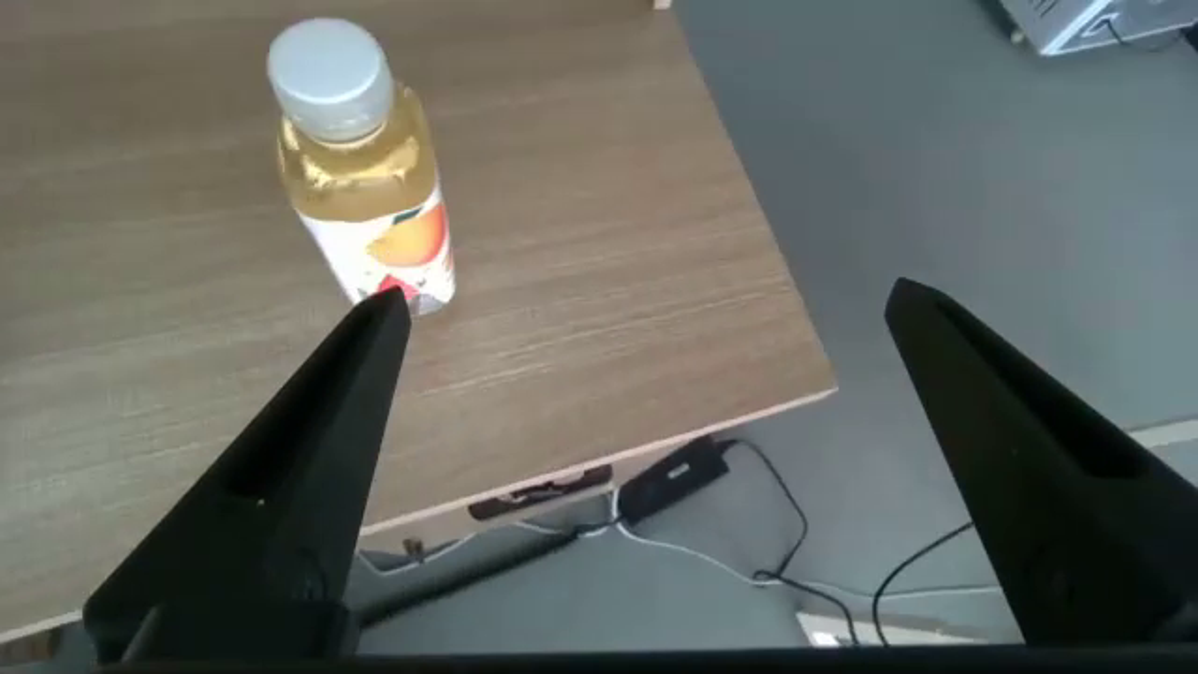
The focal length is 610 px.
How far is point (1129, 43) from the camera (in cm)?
176.0
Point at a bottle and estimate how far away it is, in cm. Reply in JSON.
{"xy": [356, 143], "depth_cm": 22.4}
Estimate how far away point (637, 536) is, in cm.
111.0
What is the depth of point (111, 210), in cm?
36.1
